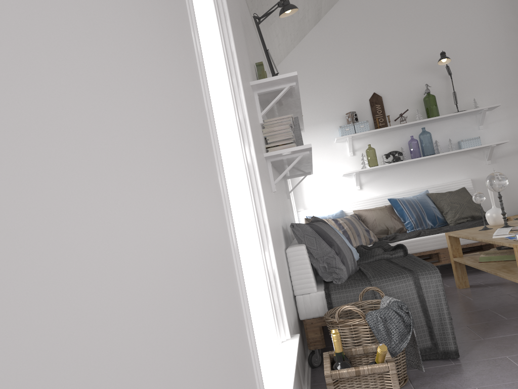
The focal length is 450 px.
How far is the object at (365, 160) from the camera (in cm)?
519.9
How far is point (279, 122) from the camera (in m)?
2.836
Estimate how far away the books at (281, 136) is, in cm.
285.3
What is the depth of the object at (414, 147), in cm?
512.8
